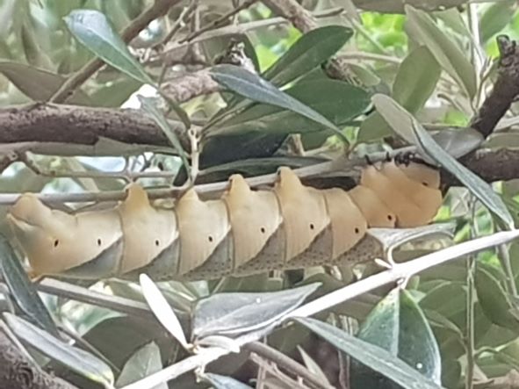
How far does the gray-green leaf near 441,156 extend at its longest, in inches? around 2 inches
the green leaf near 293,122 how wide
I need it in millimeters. Around 12 millimeters across.
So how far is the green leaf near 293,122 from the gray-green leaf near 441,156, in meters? They're about 0.05 meters apart.
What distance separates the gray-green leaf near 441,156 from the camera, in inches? Roughly 14 inches from the viewpoint.
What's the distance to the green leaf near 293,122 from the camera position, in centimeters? Close to 39 centimeters.
